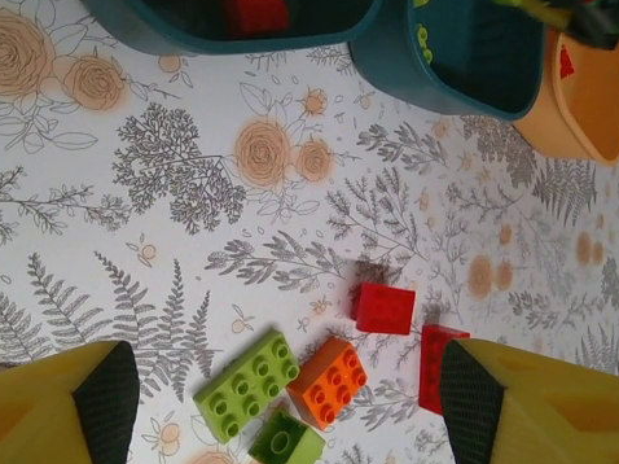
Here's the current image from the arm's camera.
**Nudging the red lego at (427, 392) sideways with fingers on its right side in the camera's view: toward the gripper or away from the gripper?**
Toward the gripper.

**If a scanner moves across this frame right to left, which of the separate orange lego at (328, 381) or the red lego at (427, 392) gets scanned earlier?**
The red lego.

